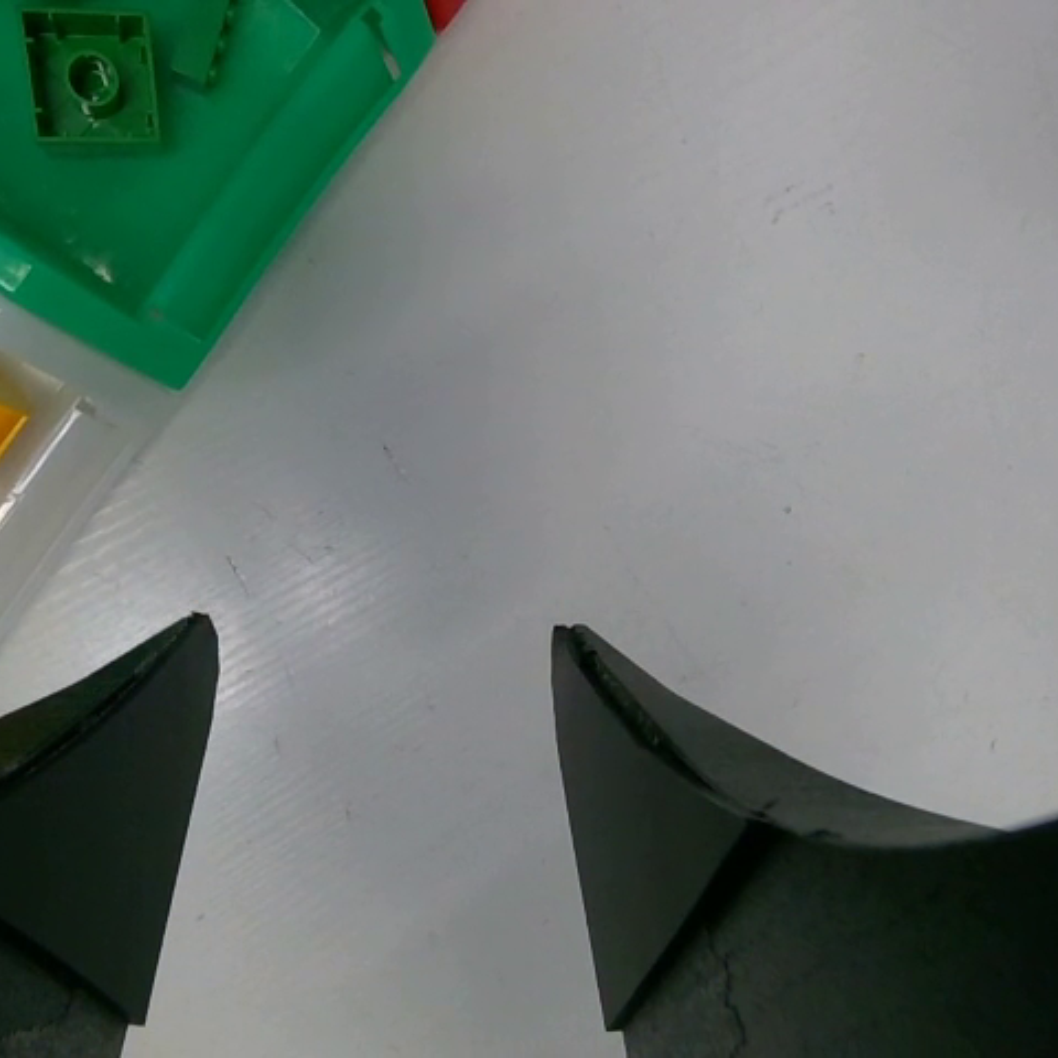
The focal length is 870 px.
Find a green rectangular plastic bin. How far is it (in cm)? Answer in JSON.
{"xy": [137, 241], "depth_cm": 25.1}
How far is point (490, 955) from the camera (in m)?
0.358
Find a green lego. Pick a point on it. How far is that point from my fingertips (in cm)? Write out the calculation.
Where the fingertips would meet: at (381, 637), depth ≈ 14.9 cm
Green lego: at (89, 56), depth ≈ 21.7 cm
Ahead = object depth - fingertip depth = 21.7 - 14.9 = 6.8 cm
Right of the fingertips ≈ -7.7 cm
Down from the fingertips ≈ -13.9 cm
Total distance = √(ahead² + right² + down²) = √(6.8² + (-7.7)² + (-13.9)²) = 17.3 cm
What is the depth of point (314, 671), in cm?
30.5
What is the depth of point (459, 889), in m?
0.345
